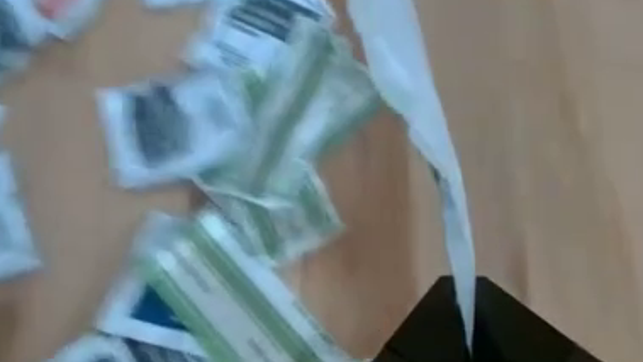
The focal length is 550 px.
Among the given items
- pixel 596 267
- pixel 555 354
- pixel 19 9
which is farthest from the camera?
pixel 19 9

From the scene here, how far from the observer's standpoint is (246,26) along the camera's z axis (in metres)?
0.251

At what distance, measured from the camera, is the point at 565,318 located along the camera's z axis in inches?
7.69

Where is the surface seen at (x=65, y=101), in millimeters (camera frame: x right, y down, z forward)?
(-104, -32, 249)

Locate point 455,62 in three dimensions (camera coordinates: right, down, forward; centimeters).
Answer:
(6.0, -5.3, 24.0)

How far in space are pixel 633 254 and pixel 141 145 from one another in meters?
0.202

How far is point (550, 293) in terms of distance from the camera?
0.199 metres

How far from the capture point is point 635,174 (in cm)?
21.3

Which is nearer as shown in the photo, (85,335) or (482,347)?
(482,347)

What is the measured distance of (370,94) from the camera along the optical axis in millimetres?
235

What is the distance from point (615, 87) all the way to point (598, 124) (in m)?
0.021

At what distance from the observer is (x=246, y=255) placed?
21.5 centimetres

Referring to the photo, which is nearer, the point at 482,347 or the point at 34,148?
the point at 482,347

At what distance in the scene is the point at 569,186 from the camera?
21.4cm

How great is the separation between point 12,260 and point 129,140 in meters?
0.061

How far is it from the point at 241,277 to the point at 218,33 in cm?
10.8

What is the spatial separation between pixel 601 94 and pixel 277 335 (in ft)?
0.555

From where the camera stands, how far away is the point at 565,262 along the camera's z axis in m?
0.203

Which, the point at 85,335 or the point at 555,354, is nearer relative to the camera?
the point at 555,354

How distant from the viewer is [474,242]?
8.28 inches

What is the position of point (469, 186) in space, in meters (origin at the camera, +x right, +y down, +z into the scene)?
(0.060, 0.002, 0.219)

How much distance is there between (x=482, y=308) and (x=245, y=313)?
0.135 metres

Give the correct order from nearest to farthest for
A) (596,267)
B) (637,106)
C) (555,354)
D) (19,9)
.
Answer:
(555,354), (596,267), (637,106), (19,9)
